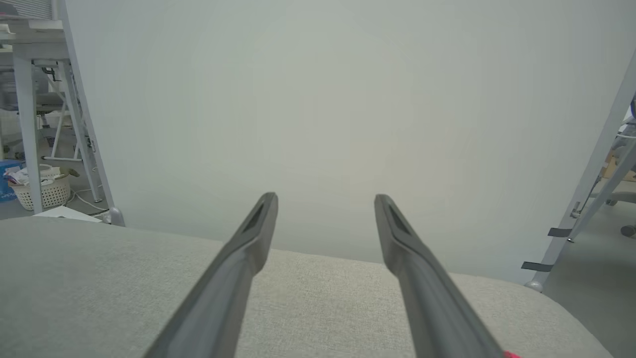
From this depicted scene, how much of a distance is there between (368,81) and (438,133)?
0.562 feet

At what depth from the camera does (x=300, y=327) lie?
28.1 centimetres

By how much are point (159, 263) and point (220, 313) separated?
38.8 cm

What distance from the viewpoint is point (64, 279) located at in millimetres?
322

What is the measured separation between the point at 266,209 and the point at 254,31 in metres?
0.504

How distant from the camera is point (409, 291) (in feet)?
0.235

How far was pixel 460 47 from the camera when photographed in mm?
421

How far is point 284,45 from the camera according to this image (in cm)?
48.4

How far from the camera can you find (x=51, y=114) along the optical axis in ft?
7.278

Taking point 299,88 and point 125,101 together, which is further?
point 125,101

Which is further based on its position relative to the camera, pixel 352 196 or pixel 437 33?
pixel 352 196

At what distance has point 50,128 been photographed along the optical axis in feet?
7.413

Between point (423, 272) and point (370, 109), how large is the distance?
1.502 ft

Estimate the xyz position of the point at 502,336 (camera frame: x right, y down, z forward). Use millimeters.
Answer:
(227, 194, 286)

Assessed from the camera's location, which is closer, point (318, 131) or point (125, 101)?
point (318, 131)

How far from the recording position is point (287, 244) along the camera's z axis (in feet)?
2.148

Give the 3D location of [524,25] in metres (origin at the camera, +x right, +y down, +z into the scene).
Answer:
(0.348, -0.254, 0.389)
